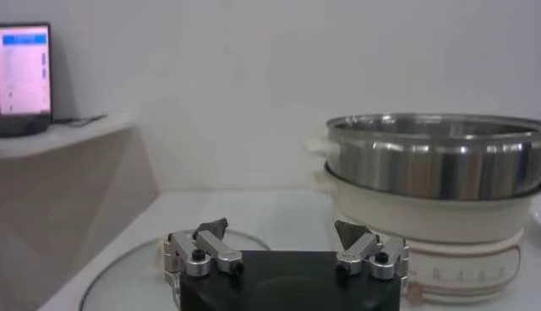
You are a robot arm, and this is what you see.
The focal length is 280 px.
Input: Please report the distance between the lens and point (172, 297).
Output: 40.5 centimetres
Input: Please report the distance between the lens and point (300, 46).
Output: 69.8 centimetres
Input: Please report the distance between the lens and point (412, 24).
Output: 67.1 centimetres
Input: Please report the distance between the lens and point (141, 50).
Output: 71.6 centimetres
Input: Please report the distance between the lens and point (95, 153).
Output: 78.2 centimetres
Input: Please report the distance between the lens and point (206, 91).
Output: 73.4 centimetres
